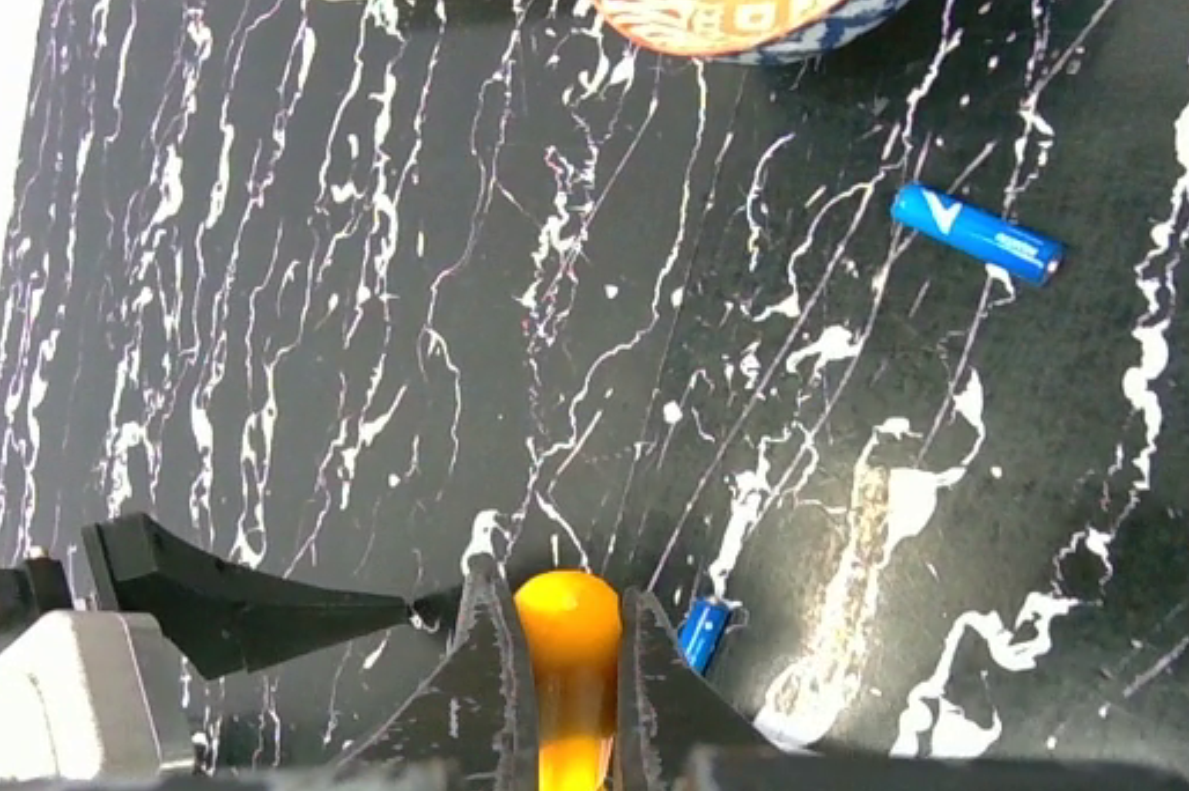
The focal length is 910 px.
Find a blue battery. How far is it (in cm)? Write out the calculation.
Pixel: (942, 216)
Opposite edges: (895, 198), (1055, 267)
Size in pixels = √((1055 − 895)² + (267 − 198)²) = 174 px
Real size ≈ 4.3 cm
Distance from the camera = focal length × real size / size in pixels = 910 × 4.3 / 174 = 22.5 cm
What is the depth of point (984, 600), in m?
0.225
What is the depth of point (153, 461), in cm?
49.6
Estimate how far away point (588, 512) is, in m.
0.305
